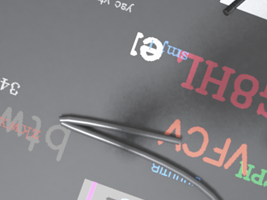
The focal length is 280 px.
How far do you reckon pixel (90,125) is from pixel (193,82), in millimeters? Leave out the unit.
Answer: 87
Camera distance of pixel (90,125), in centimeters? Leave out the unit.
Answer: 21.5
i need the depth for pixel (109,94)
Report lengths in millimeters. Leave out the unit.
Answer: 221
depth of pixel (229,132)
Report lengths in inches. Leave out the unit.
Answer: 8.5
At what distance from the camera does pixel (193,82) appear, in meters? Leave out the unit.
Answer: 0.218
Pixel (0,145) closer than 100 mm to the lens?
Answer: No.
